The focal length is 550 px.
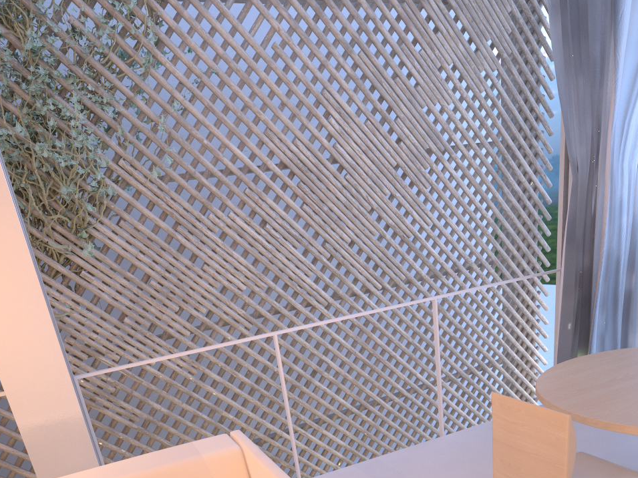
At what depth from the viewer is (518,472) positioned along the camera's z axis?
3.27ft

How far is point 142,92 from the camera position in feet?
10.6

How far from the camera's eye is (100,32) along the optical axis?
9.69ft

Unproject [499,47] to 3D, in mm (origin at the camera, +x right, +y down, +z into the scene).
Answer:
(1149, -1128, 4261)

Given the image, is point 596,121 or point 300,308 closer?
point 596,121

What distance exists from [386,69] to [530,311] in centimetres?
208

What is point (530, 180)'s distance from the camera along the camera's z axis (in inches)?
180

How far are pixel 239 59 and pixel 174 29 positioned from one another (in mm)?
364

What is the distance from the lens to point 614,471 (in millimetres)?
1030

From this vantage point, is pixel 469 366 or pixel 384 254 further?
pixel 469 366

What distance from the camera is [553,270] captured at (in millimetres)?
2070

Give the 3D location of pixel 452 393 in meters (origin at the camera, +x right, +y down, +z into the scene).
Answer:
(1.01, 1.10, 4.06)

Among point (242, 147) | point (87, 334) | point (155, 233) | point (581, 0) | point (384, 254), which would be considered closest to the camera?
point (581, 0)

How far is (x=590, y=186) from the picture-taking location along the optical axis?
78.3 inches

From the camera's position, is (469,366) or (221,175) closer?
(221,175)

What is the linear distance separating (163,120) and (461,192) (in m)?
3.17

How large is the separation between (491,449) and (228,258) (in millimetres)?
1941

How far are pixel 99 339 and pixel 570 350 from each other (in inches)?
86.7

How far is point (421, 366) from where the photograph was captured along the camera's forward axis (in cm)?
391

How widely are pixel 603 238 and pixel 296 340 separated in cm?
189

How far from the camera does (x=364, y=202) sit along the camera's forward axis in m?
3.69

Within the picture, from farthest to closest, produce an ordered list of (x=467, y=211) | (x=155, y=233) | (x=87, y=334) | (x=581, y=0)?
1. (x=467, y=211)
2. (x=155, y=233)
3. (x=87, y=334)
4. (x=581, y=0)

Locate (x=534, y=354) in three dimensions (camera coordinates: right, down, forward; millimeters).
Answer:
(1797, 907, 4590)
